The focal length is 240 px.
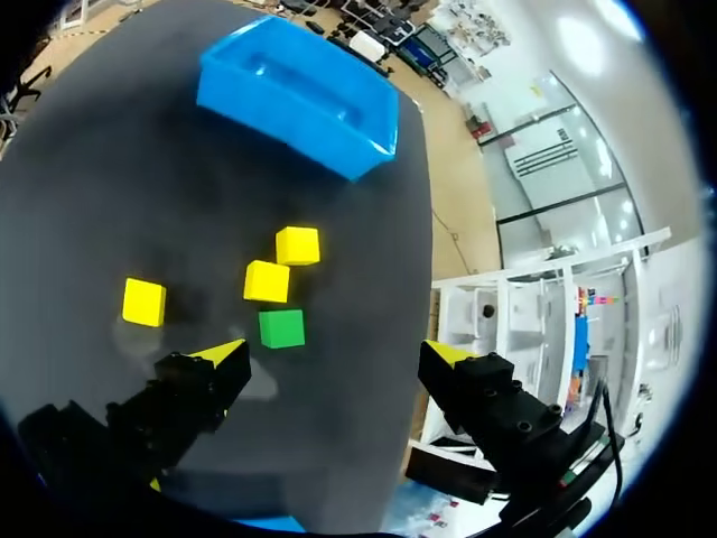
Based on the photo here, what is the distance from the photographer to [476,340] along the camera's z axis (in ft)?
3.79

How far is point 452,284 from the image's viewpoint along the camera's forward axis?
4.541ft

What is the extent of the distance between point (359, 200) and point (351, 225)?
0.121ft

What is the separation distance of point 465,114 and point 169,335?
3.98 meters

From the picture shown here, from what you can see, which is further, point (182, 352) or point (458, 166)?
point (458, 166)

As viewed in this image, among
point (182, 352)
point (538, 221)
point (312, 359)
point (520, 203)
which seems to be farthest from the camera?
point (520, 203)

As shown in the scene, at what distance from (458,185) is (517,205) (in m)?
1.48

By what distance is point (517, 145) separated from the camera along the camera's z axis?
2590 millimetres

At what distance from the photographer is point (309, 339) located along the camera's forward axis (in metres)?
0.21

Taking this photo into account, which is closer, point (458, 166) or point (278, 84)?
point (278, 84)

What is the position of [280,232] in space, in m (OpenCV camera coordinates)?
(-0.056, -0.026, 0.205)

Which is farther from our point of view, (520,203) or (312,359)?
(520,203)

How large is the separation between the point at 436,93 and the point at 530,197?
187.8 cm

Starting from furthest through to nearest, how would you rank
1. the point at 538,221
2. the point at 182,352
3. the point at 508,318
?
the point at 538,221 → the point at 508,318 → the point at 182,352

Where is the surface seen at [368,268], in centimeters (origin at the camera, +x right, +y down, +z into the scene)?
(2.7, 0.8, 26.5)

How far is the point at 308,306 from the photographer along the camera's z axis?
0.718 ft

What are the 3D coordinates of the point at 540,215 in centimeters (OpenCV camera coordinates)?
(254.5, -59.2, 223.9)

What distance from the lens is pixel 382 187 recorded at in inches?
11.84

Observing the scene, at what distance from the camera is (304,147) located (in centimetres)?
23.7

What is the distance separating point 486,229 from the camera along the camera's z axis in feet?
7.06

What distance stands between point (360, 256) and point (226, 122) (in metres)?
0.21

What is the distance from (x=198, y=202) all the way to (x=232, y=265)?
2.54 inches

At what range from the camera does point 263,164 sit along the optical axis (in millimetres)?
216
